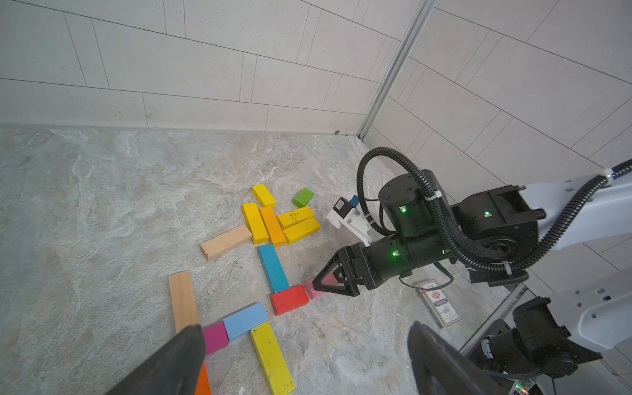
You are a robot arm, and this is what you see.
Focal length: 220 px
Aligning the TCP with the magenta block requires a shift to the left.
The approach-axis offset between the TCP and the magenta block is 12.9 cm.
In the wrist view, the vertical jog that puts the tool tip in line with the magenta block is 19.1 cm down.
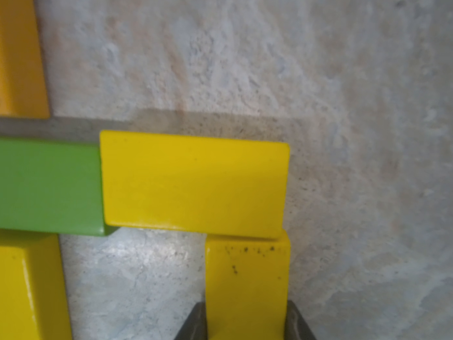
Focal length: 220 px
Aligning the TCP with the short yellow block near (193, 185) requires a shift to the left.
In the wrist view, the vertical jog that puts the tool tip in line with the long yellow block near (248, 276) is 2.6 cm up.
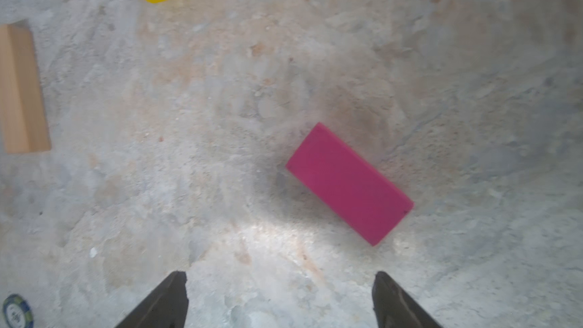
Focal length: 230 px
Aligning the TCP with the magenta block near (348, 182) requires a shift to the right.
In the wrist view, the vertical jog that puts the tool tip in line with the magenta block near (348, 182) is 2.2 cm up.
